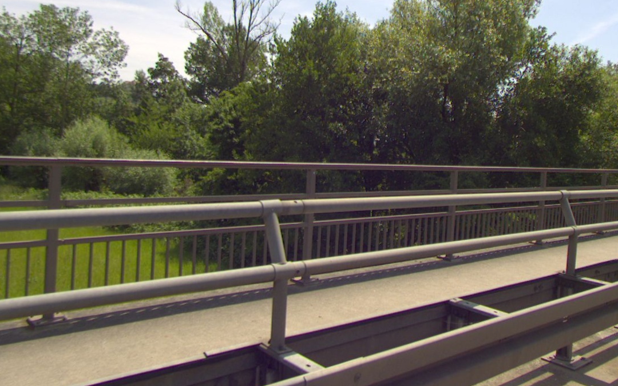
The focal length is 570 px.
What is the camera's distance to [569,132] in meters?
24.5

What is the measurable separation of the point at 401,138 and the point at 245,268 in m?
9.58

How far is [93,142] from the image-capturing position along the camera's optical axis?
4811 centimetres

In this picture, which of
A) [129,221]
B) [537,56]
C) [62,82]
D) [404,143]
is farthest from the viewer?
[62,82]

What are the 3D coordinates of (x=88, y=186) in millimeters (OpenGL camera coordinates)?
(-18735, 541, -49248)

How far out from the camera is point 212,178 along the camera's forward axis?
35.3m

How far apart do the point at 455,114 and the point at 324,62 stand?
6436mm

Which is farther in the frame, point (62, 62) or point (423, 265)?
point (62, 62)

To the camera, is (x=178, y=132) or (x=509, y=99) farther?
(x=178, y=132)

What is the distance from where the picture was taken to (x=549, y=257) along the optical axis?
7.84 m

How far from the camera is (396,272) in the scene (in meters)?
25.7

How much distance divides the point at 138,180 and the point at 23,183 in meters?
15.1

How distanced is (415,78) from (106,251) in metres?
17.1

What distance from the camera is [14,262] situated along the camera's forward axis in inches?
1011

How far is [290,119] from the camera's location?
24.5 meters

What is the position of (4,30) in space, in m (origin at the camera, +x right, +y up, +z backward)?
(-31.18, 16.10, -58.90)

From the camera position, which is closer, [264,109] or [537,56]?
[537,56]

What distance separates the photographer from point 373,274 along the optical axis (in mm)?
25591

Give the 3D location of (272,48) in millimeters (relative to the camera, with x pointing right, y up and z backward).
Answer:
(-1694, 6495, -26441)

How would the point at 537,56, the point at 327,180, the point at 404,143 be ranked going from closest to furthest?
1. the point at 537,56
2. the point at 327,180
3. the point at 404,143

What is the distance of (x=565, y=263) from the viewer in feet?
24.7

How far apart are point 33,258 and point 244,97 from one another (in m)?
11.3

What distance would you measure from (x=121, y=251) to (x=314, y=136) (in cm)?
1175
